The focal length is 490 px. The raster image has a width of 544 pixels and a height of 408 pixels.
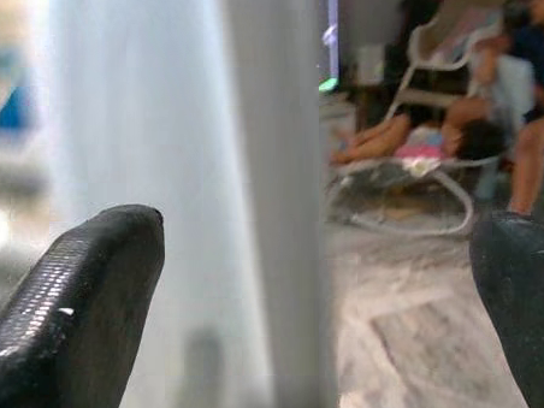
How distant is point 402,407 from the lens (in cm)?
105.5

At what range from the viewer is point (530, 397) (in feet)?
0.262

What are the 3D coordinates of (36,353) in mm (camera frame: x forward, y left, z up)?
(59, 28, -18)

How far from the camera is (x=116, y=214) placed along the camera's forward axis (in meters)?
0.097

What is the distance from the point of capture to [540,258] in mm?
76

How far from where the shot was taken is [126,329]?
8.1 centimetres

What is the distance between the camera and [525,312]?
8.0cm

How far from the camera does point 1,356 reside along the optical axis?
0.058 m

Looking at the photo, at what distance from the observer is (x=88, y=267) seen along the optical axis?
6.9cm

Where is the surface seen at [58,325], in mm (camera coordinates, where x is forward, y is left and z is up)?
(62, 27, -15)

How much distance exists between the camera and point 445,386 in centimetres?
109.2
